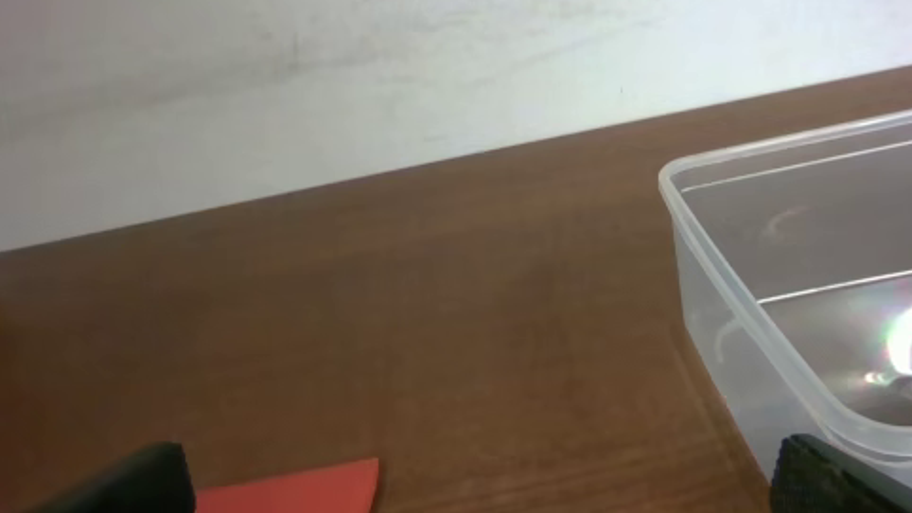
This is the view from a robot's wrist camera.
- If you stood in front of the camera looking at it, would the container at column 882, row 235 be on your left?
- Yes.
- If this photo were rotated 90 degrees clockwise, would the container at column 882, row 235 end up nearer the bottom or top?
- Bottom.
